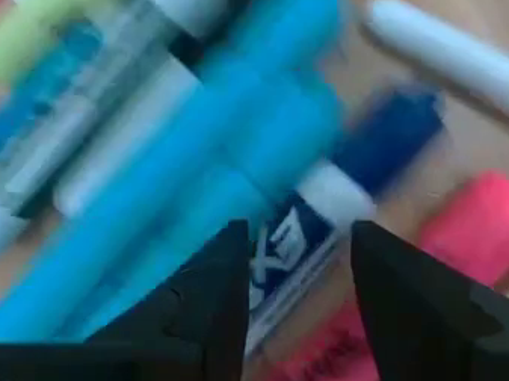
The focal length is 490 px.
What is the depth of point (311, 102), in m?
0.115
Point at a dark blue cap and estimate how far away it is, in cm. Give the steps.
Pixel: (351, 173)
Edges: (350, 179), (431, 90)
Size in the image = √((431 - 350)² + (179 - 90)²) = 120 px
True size ≈ 2.9 cm
Depth = focal length · true size / size in the image = 490 · 2.9 / 120 = 11.8 cm
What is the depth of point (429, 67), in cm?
12.3
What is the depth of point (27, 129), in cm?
12.5
